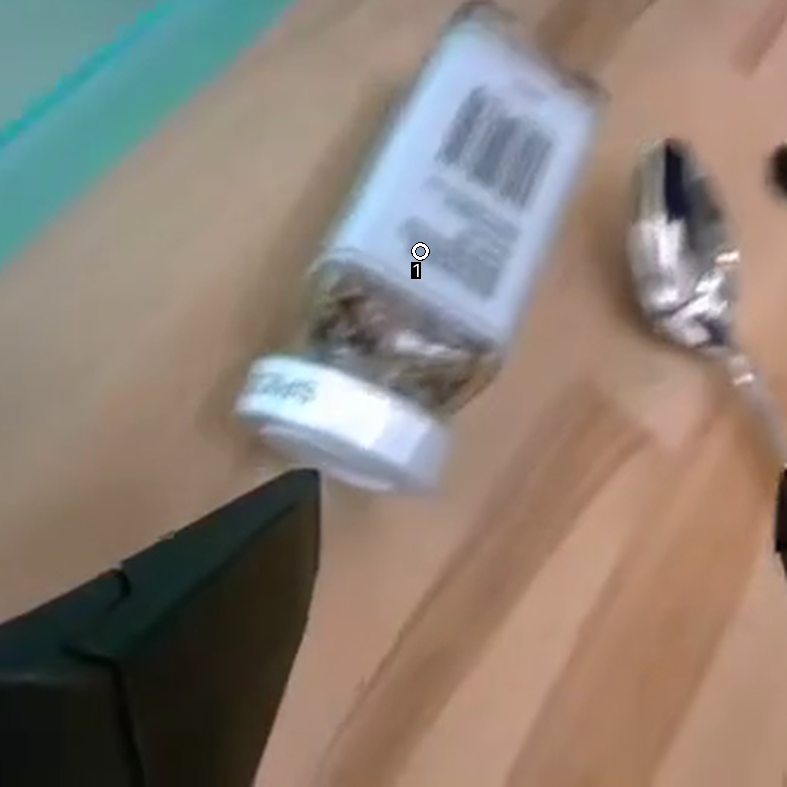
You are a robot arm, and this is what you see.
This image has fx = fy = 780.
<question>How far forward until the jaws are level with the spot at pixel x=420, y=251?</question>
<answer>5.8 cm</answer>
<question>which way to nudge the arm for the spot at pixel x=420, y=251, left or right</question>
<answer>Left</answer>
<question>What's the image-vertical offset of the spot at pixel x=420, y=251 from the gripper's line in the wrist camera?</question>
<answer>2.4 cm up</answer>
